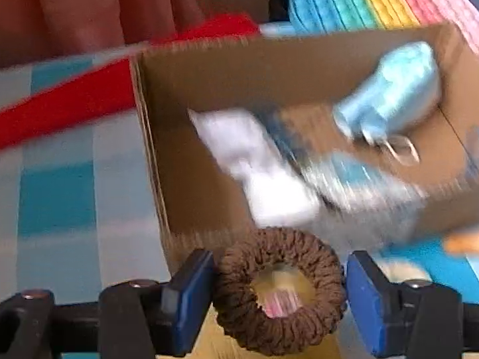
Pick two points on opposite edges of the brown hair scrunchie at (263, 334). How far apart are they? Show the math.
Actual size ≈ 3.9 cm
Edges: (278, 227), (278, 355)
Apparent size = 355 - 227 = 128 px
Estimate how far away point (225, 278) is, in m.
0.138
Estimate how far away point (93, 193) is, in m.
0.312
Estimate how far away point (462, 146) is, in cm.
35.2
